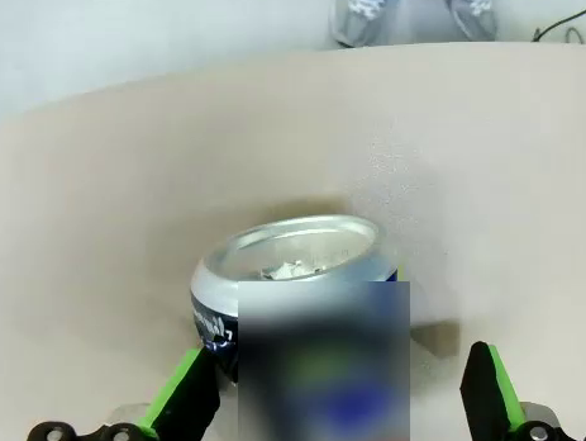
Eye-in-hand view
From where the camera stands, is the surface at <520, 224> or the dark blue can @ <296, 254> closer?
the dark blue can @ <296, 254>
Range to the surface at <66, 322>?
13 cm
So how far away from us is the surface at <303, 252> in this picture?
12 cm
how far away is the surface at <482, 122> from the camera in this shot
13 cm
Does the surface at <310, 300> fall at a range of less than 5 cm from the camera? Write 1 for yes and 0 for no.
0
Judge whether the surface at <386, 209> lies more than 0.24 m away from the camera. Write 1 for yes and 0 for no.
0
